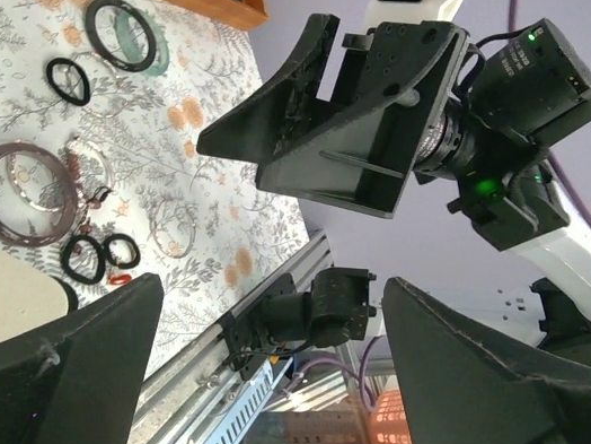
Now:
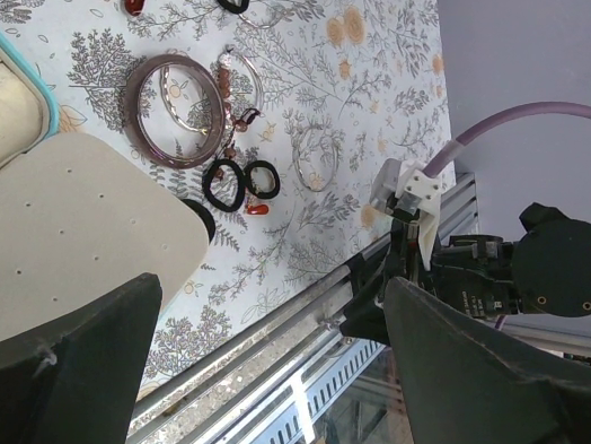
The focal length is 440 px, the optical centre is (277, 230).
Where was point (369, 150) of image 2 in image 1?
[223, 217]
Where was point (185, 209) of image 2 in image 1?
[45, 277]
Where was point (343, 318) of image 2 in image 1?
[224, 374]
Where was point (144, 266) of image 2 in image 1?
[2, 331]
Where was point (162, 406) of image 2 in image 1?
out of view
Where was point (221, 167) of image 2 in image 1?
[79, 243]
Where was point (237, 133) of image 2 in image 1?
[91, 211]
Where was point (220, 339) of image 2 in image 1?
hidden
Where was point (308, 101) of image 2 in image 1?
[158, 177]
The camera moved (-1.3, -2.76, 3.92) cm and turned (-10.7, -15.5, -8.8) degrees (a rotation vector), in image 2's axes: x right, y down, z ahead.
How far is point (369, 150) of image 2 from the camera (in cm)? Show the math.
Match in image 1: (223, 217)
Lens distortion: small
Without the rotation = (223, 217) rotated by (10.7, 15.5, 8.8) degrees = (352, 134)
Disparity in x = 352 - 369 = -17 px
Pixels from centre = 352 - 277 = 75 px
Depth = (focal length * move right - pixels from centre * move ahead) / disparity = (440 * (-1.3) - 75 * 3.92) / (-17) = (-572 - 294) / (-17) = -866 / (-17) = 50.9 cm
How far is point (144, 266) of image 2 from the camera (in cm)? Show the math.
Match in image 1: (2, 331)
Lens distortion: small
Without the rotation = (2, 331) rotated by (10.7, 15.5, 8.8) degrees = (145, 211)
Disparity in y = 211 - 266 = -55 px
Pixels from centre = 211 - 230 = -19 px
Depth = (focal length * move down - pixels from centre * move ahead) / disparity = (440 * (-2.76) - (-19) * 3.92) / (-55) = (-1214.4 - (-74.48)) / (-55) = -1139.92 / (-55) = 20.7 cm
